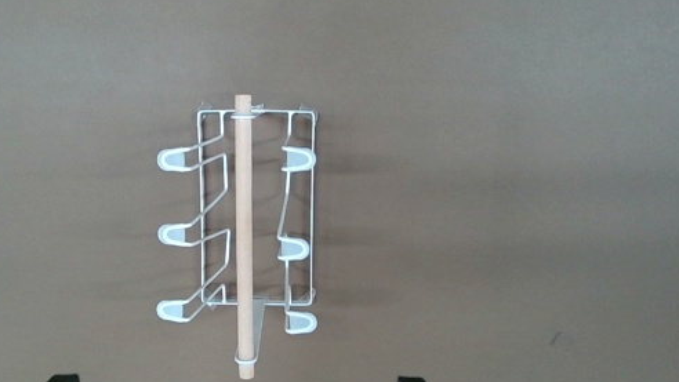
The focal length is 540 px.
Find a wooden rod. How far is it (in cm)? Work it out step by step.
Location: (240, 236)
Edges: (242, 94), (244, 379)
Span in the image = sqrt((244 - 242)^2 + (379 - 94)^2) = 285 px
Physical span: about 24.9 cm
Distance = focal length * physical span / span in the image = 540 * 24.9 / 285 = 47.2 cm
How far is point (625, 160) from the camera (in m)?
0.601
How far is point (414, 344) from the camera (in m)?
0.652
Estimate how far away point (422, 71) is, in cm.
59.2
